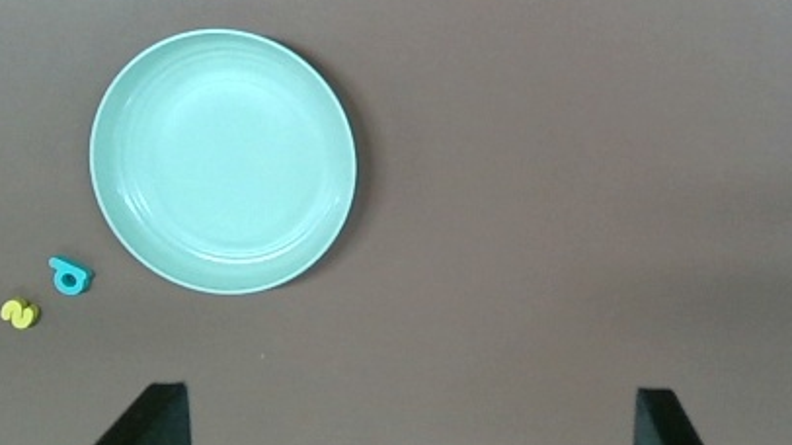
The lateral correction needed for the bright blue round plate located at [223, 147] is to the left.
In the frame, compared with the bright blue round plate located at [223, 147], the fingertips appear lower.
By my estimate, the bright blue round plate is 57.4cm from the camera.
